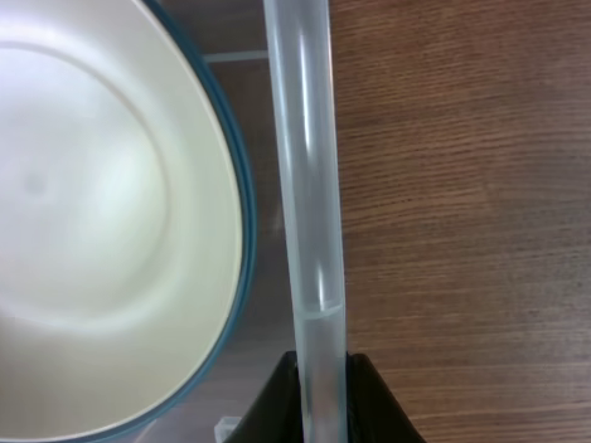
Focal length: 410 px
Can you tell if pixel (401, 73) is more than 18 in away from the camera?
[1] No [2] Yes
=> 1
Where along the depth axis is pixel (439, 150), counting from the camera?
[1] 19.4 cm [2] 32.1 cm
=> 1
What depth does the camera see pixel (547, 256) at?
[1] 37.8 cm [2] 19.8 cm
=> 2
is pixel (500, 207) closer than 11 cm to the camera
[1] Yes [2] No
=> 2
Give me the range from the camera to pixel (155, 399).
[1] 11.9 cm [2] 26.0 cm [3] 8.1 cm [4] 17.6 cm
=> 4
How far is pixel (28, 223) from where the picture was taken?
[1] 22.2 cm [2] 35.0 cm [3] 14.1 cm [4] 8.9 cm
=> 1
